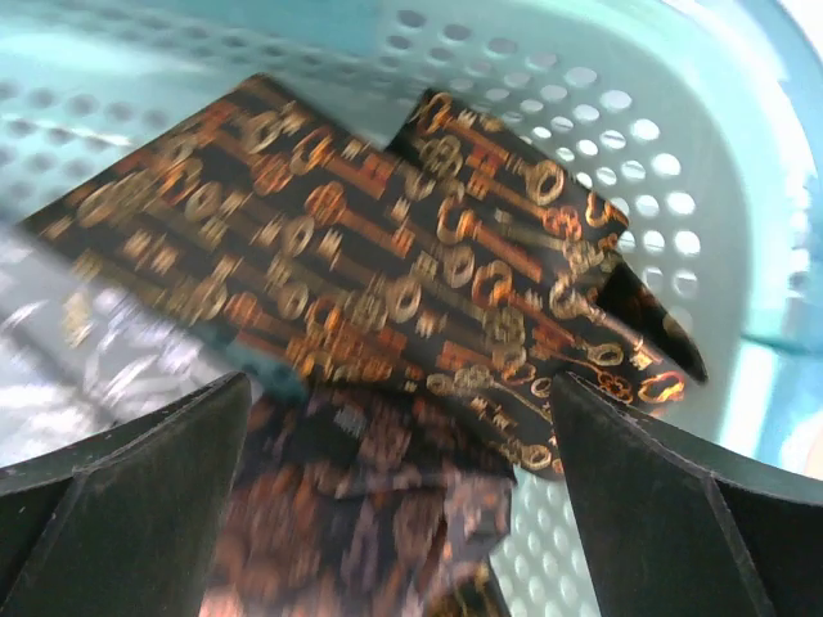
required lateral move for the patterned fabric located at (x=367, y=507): left
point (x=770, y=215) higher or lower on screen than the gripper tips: higher
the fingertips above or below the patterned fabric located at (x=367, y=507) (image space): above
